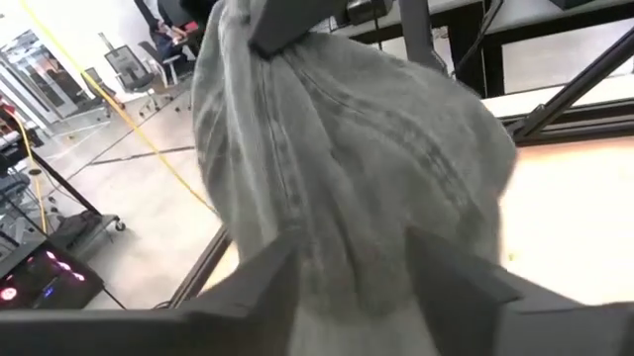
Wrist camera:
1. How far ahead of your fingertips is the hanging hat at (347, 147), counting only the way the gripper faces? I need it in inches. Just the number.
0.5
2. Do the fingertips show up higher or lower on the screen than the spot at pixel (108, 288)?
higher
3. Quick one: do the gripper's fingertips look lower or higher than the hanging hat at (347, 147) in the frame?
lower
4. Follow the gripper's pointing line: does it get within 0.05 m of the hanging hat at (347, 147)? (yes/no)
yes
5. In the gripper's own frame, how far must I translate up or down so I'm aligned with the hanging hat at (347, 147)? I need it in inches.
up by 1.1
